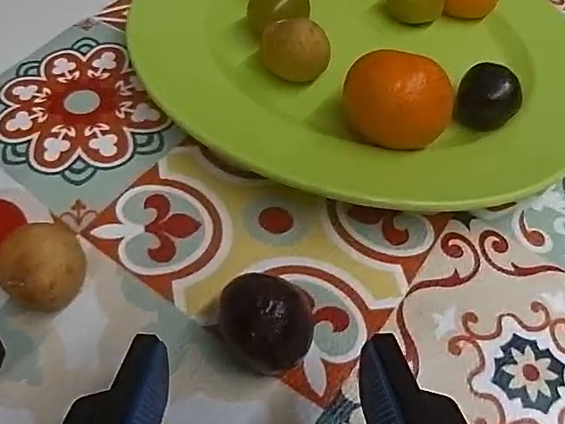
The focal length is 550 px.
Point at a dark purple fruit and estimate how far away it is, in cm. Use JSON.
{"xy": [265, 320], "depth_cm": 14.3}
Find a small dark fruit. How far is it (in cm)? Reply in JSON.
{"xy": [490, 95], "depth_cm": 20.0}
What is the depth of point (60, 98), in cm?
22.4
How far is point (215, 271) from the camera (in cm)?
17.5
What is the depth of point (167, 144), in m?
0.21
